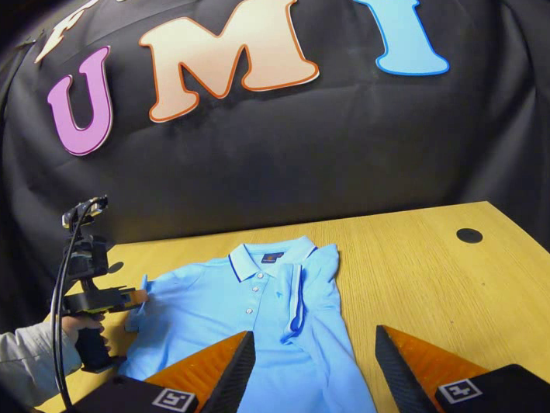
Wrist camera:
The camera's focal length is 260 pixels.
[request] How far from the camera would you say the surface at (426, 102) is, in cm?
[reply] 39.8 cm
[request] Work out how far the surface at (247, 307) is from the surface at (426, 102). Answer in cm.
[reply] 54.3 cm
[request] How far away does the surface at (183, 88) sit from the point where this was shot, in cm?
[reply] 42.4 cm
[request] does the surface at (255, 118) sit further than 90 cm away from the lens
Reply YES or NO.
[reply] NO
